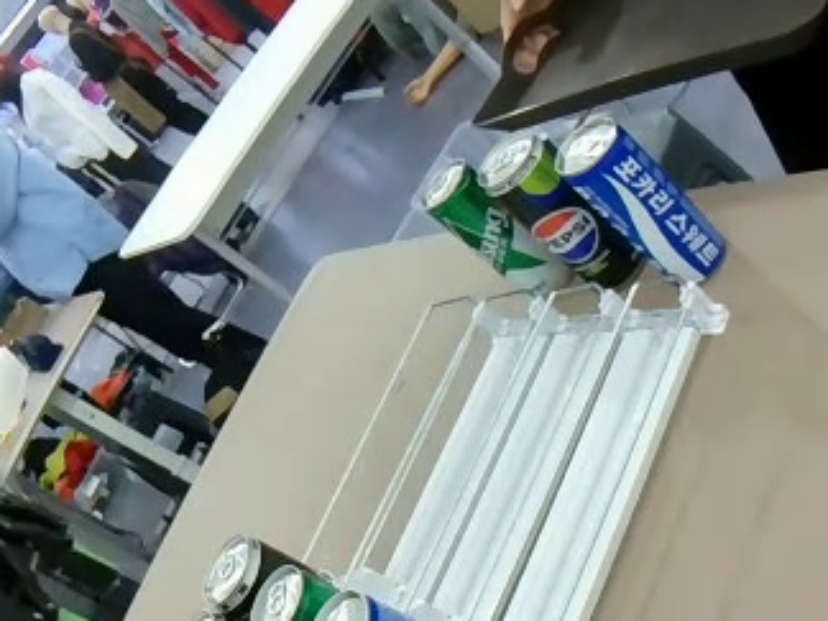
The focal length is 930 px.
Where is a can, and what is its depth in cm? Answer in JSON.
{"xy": [606, 162], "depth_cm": 57.9}
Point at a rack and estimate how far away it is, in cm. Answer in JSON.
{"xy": [504, 512], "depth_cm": 66.0}
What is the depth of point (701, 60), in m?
0.66
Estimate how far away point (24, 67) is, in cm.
363.9
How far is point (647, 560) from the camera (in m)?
0.55
